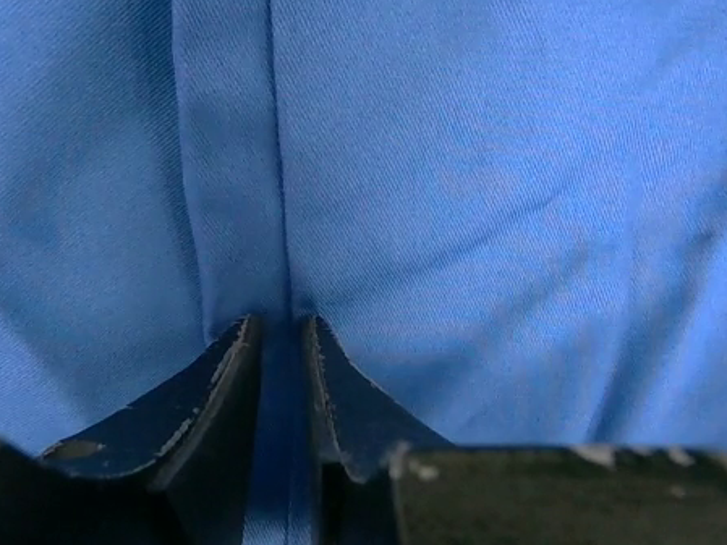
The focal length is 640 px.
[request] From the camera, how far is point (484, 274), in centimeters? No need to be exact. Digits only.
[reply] 16
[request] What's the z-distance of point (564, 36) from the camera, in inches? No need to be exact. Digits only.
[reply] 6
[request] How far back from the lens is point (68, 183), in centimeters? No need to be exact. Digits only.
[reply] 13
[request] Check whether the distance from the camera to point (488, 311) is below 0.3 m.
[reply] yes
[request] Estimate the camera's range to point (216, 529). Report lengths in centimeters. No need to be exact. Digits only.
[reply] 9
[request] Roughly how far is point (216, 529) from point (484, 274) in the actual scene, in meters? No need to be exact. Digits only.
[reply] 0.10
